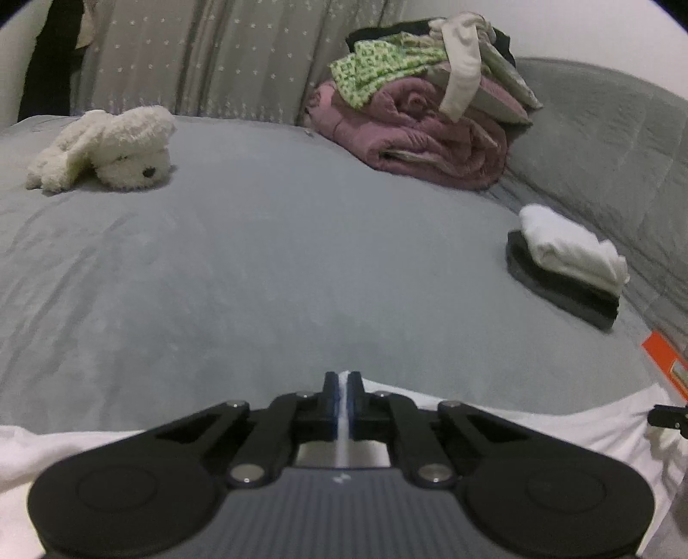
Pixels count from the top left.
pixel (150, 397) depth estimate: 0.141 metres.
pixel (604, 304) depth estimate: 0.357 metres.
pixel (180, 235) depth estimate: 0.278 metres.
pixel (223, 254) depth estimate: 0.270 metres.
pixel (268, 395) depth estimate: 0.167 metres.
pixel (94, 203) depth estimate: 0.286 metres.
